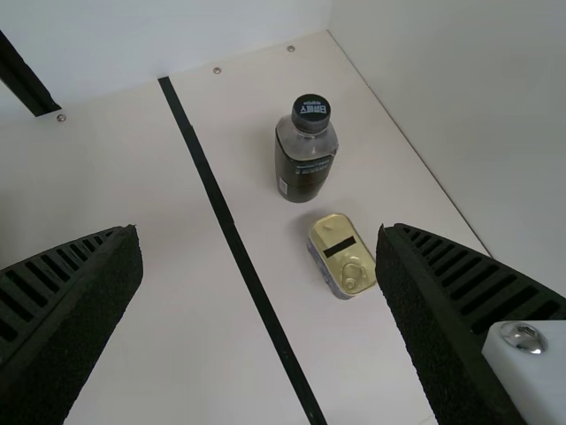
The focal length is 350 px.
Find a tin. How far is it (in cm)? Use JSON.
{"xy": [329, 233], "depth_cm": 42.9}
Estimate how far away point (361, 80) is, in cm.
60.0
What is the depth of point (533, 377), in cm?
5.4
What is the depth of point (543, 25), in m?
0.31
